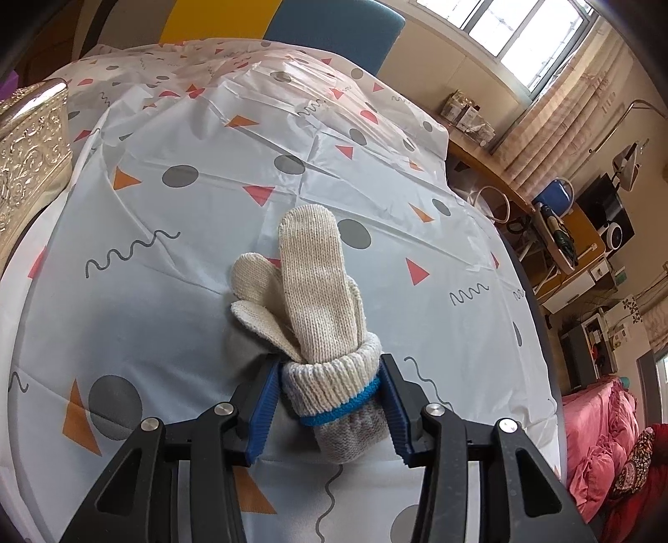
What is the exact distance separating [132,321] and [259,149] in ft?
0.625

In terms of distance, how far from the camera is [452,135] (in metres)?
0.631

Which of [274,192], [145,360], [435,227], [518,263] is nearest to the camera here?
[145,360]

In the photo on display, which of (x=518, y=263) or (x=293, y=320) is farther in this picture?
(x=518, y=263)

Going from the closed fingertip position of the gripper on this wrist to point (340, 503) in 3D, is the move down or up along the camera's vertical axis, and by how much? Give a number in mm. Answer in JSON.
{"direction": "down", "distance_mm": 68}

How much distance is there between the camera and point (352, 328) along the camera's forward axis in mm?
112

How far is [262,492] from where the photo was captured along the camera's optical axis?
8.7 centimetres

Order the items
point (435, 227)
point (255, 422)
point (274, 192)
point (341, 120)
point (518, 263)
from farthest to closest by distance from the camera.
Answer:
point (518, 263)
point (341, 120)
point (435, 227)
point (274, 192)
point (255, 422)

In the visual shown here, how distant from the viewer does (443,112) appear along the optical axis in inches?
34.02

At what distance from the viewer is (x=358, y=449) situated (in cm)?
10.0

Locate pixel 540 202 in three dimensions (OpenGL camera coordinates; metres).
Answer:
(1.229, 0.517, -1.041)

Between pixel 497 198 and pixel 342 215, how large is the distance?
893 millimetres

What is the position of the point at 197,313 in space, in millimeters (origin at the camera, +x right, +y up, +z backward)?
(-69, -12, -123)

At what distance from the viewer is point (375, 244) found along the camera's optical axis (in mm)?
206

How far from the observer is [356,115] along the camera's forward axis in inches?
12.34

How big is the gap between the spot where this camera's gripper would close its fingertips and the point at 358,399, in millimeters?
33

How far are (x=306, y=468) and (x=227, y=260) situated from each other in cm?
12.3

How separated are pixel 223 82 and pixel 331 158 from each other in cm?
16.5

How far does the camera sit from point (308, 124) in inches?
10.17

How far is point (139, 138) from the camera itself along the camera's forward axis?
0.152 metres

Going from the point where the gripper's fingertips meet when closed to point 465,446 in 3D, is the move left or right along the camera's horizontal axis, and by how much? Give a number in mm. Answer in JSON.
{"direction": "right", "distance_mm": 39}

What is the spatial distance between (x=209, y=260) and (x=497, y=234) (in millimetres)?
427

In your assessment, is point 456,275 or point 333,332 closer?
point 333,332

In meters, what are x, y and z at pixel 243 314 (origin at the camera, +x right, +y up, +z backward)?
(-0.041, -0.011, -0.119)

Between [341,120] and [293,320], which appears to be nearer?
[293,320]

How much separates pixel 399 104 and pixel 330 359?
617 millimetres

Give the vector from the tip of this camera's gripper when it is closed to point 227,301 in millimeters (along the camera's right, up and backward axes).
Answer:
(-56, 31, -4)
